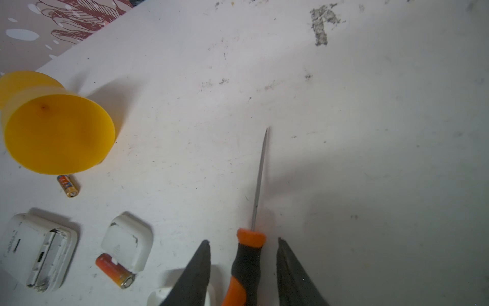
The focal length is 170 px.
In the wrist camera image, what side-to-side and up-down translation aligns the tool tip with the screwdriver @ <247, 262>?

Right by 0.3 cm, down by 1.5 cm.

